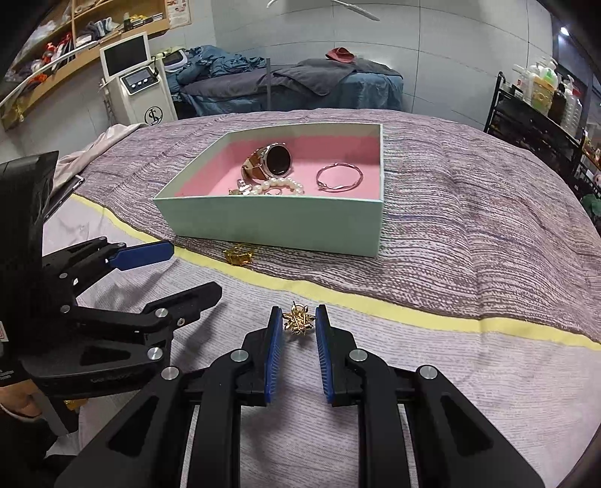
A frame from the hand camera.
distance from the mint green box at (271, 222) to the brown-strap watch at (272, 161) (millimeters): 109
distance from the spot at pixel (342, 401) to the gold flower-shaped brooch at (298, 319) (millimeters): 64
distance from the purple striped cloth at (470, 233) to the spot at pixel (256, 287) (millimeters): 179
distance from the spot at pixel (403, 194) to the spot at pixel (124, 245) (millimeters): 255
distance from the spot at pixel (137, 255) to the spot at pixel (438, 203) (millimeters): 264
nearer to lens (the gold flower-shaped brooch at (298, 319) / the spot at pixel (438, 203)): gold flower-shaped brooch at (298, 319)
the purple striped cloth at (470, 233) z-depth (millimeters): 156
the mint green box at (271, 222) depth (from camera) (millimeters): 161
